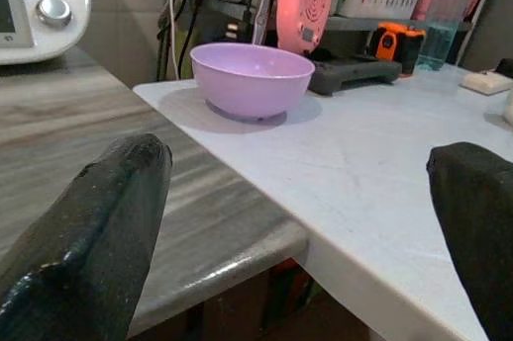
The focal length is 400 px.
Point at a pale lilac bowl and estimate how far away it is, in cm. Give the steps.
Pixel: (253, 81)
Edge pixels: (195, 77), (308, 84)
Span in the image = √((308 − 195)² + (84 − 77)²) = 113 px
True span ≈ 12.8 cm
Distance from the camera = focal length × true span ÷ span in the image = 400 × 12.8 ÷ 113 = 45.3 cm
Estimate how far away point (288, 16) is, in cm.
56.9
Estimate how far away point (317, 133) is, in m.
0.462
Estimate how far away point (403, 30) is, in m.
0.736
